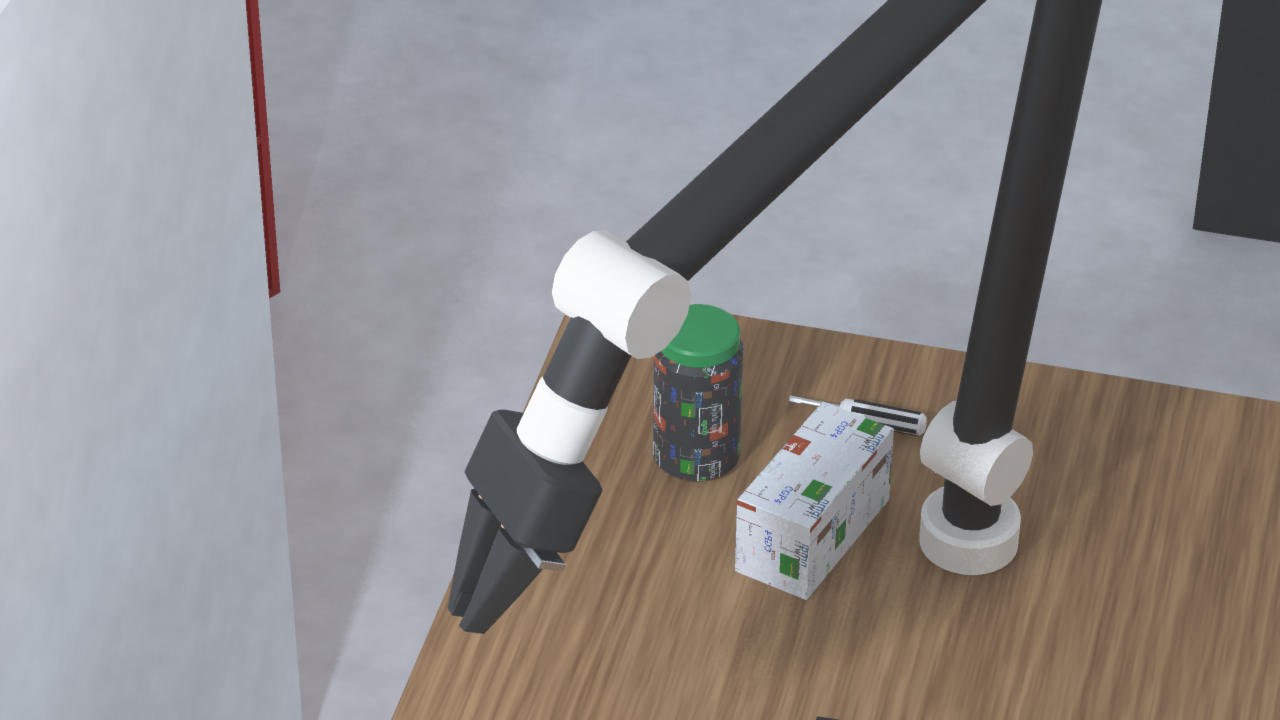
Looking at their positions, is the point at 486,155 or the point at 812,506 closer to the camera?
the point at 812,506

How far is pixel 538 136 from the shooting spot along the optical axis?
13.790 feet

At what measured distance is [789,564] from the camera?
2630 millimetres

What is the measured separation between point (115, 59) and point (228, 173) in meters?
0.316

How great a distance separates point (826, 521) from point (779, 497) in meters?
0.040

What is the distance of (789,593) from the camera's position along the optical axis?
2.649 metres

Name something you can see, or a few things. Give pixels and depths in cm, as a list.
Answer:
- box [813, 500]: 261.9 cm
- screwdriver [878, 414]: 278.6 cm

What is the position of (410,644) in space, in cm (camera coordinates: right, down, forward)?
(-23.1, 28.7, 352.5)

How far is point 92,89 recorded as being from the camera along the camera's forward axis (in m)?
2.534

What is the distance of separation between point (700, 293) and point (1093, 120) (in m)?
0.590

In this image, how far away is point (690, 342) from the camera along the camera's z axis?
267.3cm

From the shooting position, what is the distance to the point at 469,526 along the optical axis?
2211 mm

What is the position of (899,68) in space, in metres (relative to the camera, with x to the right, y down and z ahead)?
(0.166, -0.187, 2.241)

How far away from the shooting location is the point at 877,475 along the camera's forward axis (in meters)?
2.688

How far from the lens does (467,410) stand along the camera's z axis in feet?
12.494

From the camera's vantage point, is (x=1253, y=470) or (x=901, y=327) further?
(x=901, y=327)

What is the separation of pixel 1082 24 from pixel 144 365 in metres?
0.805

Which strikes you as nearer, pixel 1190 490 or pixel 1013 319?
pixel 1013 319
